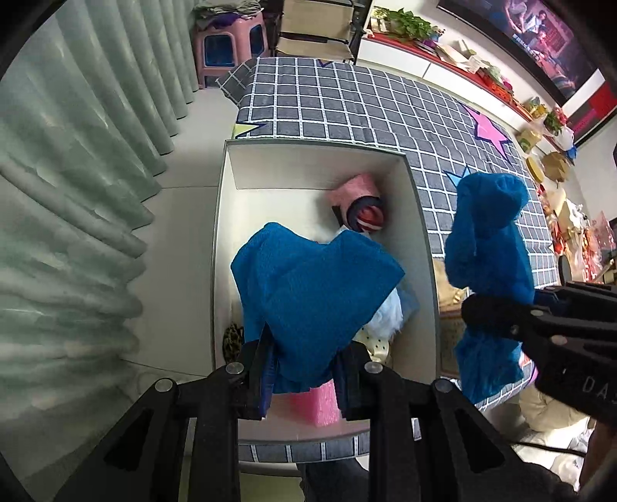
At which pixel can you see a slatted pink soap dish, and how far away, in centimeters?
I don't see the slatted pink soap dish anywhere in the frame.
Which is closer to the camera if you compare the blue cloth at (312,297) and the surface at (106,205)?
The blue cloth at (312,297) is nearer the lens.
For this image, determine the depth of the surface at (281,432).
Around 16.8 cm.
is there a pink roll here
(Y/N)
Y.
